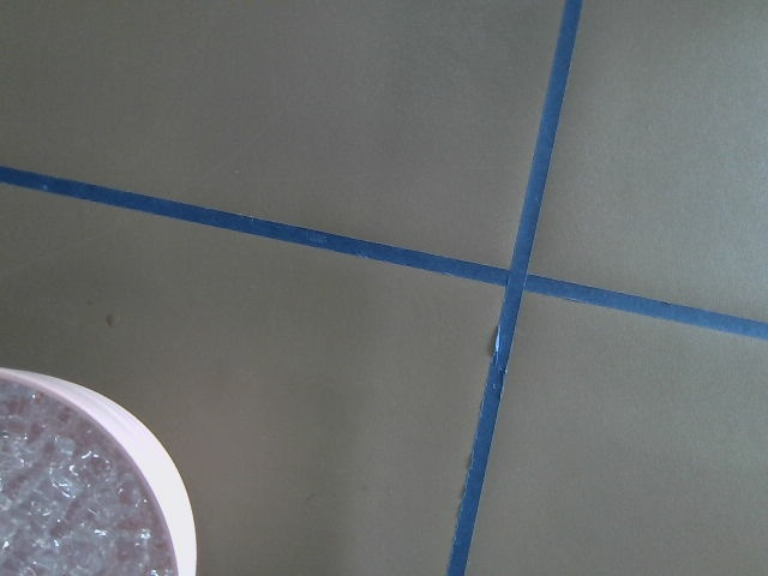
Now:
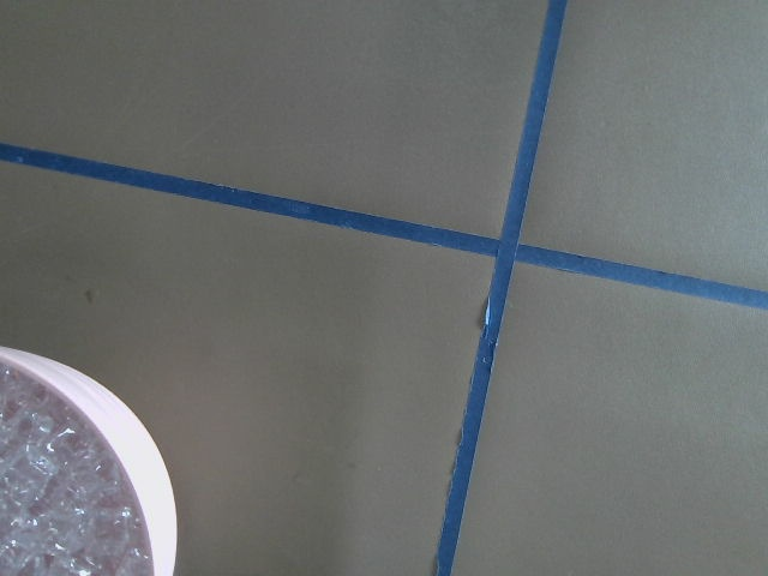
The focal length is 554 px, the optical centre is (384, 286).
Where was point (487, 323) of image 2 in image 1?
[497, 350]
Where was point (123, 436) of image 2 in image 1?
[149, 460]
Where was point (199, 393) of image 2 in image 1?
[216, 416]
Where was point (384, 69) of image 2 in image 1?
[399, 105]
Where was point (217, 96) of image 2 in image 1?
[239, 129]
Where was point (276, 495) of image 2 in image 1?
[290, 517]
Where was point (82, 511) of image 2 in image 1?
[103, 533]
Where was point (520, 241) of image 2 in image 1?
[529, 272]
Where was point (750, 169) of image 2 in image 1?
[748, 205]
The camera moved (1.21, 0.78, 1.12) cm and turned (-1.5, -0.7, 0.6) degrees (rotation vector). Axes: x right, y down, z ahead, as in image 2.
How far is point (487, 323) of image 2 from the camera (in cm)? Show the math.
In image 1: (497, 350)
Lens distortion: small
Without the rotation = (497, 350) rotated by (1.5, 0.7, -0.6) degrees = (504, 334)
Parallax in x = 504 - 487 = 17 px
Pixels from centre = 504 - 384 = 120 px
Depth = (focal length * move right - pixels from centre * move ahead) / parallax = (554 * 1.21 - 120 * 1.12) / 17 = (670.34 - 134.4) / 17 = 535.94 / 17 = 31.5 cm
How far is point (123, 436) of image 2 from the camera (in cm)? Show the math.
In image 1: (149, 460)
Lens distortion: small
Without the rotation = (149, 460) rotated by (1.5, 0.7, -0.6) degrees = (160, 446)
Parallax in x = 160 - 123 = 37 px
Pixels from centre = 160 - 384 = -224 px
Depth = (focal length * move right - pixels from centre * move ahead) / parallax = (554 * 1.21 - (-224) * 1.12) / 37 = (670.34 - (-250.88)) / 37 = 921.22 / 37 = 24.9 cm
